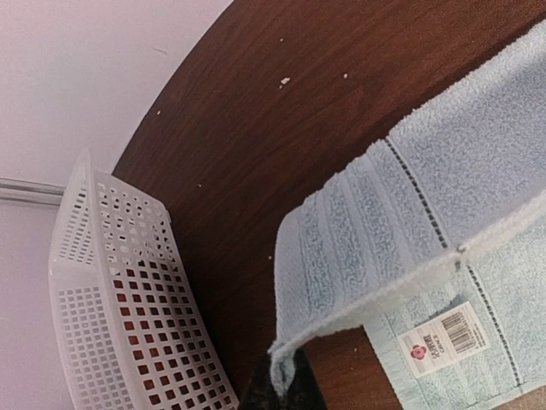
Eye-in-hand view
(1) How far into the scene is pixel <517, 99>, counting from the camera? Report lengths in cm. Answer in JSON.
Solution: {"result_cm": 11.3}
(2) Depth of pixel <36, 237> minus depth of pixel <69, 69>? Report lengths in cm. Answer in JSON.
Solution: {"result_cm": 10.0}
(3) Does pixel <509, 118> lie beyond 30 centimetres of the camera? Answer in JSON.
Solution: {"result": false}
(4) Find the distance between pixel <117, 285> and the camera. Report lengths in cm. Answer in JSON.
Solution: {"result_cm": 17.7}
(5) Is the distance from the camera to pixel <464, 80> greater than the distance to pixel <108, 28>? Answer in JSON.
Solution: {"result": false}
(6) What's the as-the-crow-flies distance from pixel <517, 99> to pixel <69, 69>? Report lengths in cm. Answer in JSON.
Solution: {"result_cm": 44.2}
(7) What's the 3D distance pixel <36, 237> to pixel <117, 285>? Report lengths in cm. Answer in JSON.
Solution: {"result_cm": 35.2}
